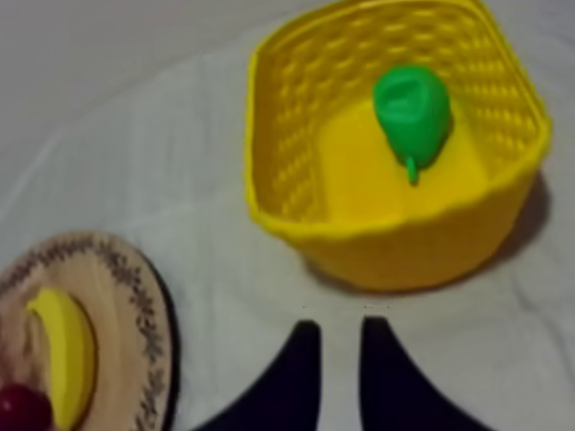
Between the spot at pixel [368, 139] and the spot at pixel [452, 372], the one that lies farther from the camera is the spot at pixel [368, 139].
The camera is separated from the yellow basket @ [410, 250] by 10.9 in.
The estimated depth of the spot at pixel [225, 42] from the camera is 23.7 in.
